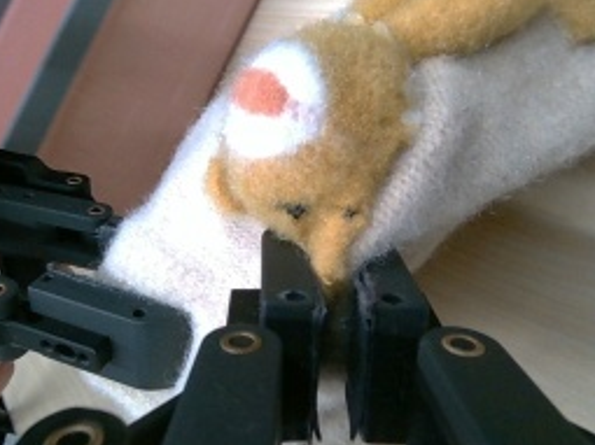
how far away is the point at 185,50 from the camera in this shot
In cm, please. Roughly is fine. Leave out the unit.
26

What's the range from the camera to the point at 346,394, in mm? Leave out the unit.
92

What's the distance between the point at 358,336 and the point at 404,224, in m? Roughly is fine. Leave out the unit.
0.02

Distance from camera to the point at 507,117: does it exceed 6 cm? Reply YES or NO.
YES

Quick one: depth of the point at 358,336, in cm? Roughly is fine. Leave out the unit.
8

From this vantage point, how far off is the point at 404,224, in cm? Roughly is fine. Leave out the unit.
9

